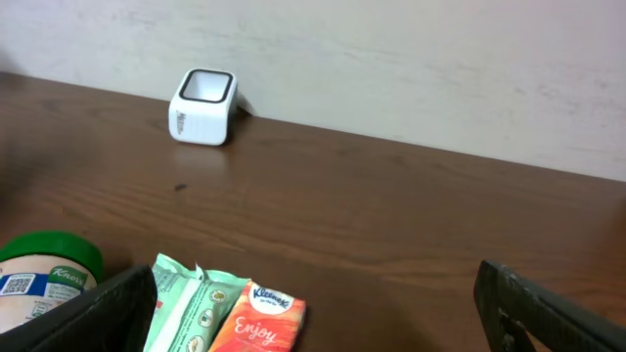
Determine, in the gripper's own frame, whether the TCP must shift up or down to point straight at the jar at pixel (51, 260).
In the tool frame, the vertical direction toward the jar at pixel (51, 260) is down.
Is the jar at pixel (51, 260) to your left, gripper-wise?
Yes.
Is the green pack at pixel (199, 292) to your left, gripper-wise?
Yes.
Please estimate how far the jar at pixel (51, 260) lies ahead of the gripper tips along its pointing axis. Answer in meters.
0.093 m forward.
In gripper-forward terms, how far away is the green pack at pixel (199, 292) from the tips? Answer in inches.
About 4.3 in along the axis.
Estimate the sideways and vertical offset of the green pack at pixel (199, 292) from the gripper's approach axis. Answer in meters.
The gripper should go 0.085 m left and 0.110 m down.
